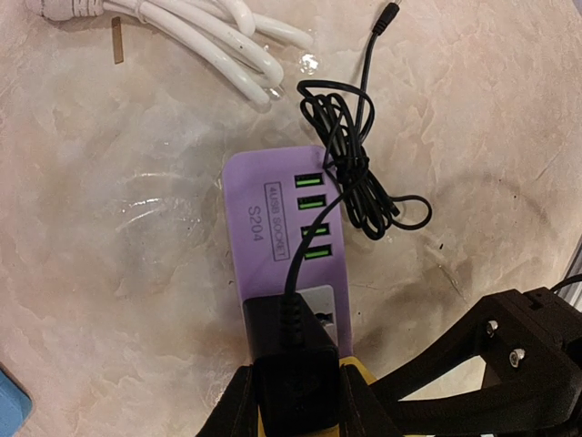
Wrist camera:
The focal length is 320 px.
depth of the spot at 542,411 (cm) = 6.6
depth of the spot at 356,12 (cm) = 16.8
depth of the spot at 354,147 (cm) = 13.2
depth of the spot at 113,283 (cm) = 14.6
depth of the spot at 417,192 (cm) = 18.4
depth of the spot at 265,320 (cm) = 10.7
